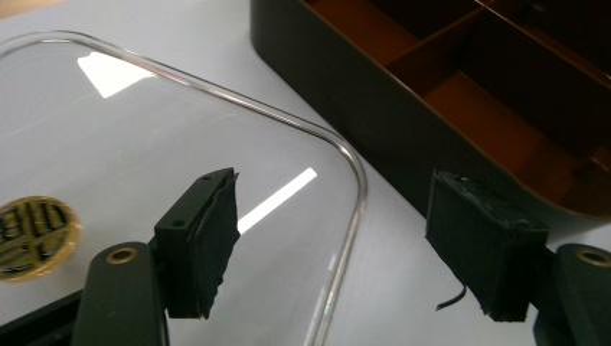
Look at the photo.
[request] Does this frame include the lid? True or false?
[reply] true
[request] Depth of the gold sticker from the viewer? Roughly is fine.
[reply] Approximately 12 centimetres.
